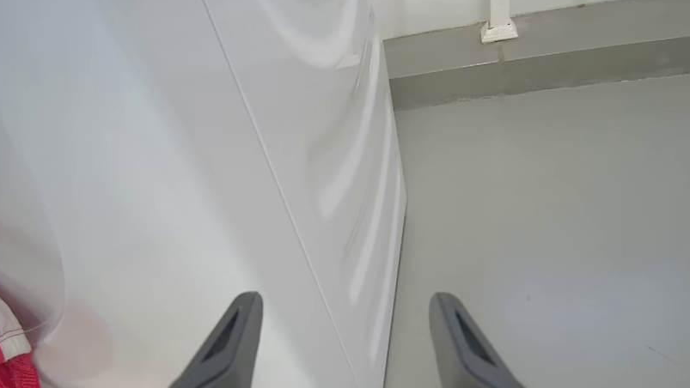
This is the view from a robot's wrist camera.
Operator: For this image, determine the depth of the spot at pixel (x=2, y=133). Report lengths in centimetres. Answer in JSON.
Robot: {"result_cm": 18.1}
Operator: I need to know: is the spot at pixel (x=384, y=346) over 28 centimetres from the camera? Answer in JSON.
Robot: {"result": true}
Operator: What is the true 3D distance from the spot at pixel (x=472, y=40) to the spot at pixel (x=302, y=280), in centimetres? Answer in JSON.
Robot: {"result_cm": 86.6}
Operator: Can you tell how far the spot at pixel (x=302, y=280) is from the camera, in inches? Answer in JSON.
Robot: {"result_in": 9.6}
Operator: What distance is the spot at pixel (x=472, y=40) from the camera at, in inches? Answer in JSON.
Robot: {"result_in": 37.7}
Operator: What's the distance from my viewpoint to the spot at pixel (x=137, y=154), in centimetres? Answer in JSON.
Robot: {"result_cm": 15.6}
